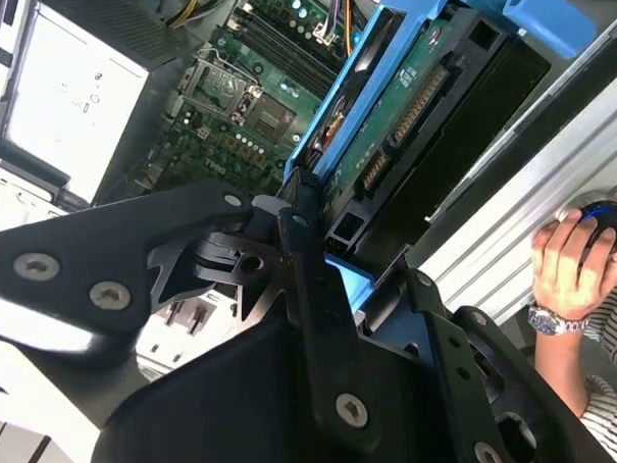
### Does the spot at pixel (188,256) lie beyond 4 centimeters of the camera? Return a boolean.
True

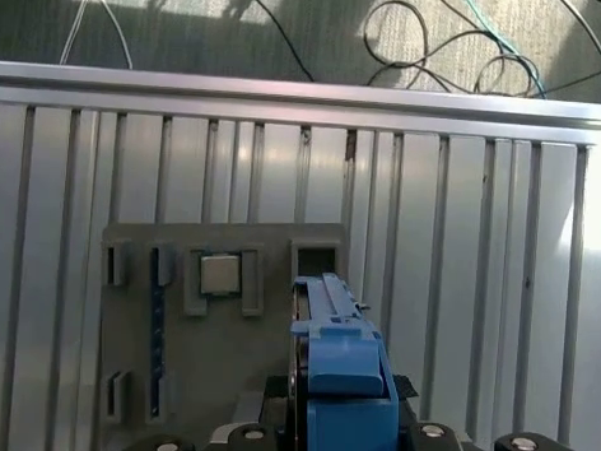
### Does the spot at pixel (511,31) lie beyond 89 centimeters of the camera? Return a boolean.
True

